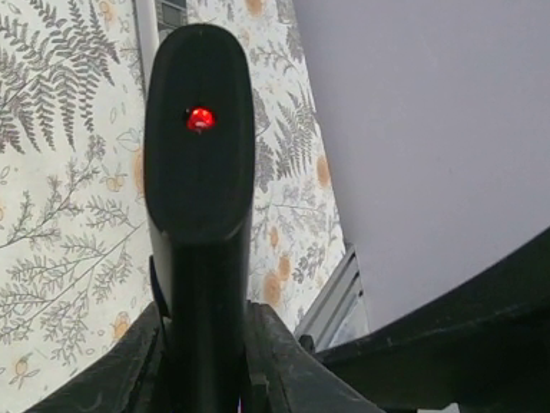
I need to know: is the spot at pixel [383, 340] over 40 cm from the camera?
no
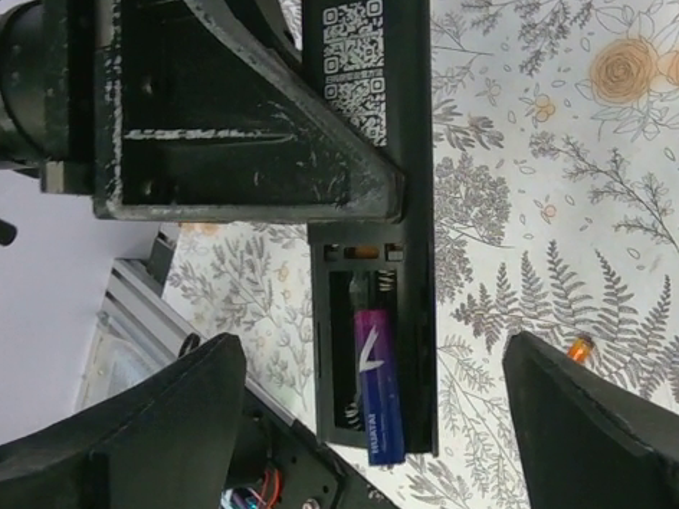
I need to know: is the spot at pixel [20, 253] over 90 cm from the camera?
no
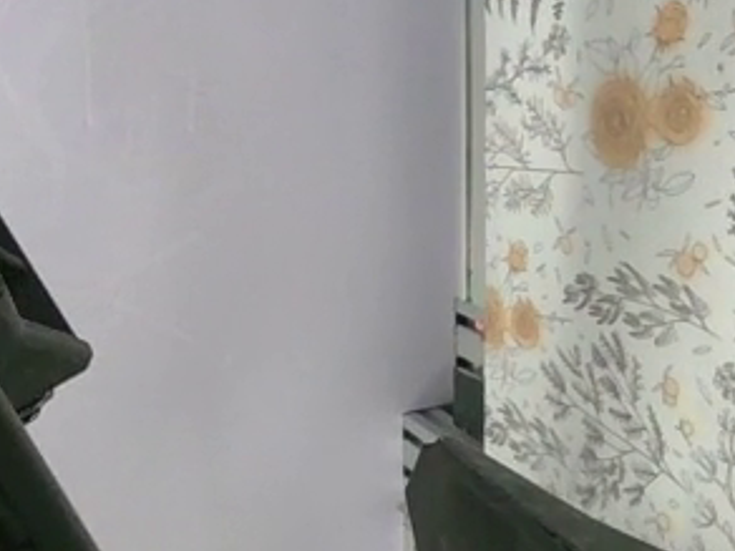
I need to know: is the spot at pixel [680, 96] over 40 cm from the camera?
yes
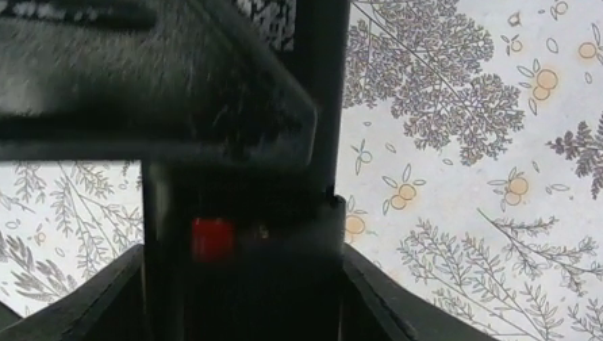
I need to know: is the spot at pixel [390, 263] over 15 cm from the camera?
yes
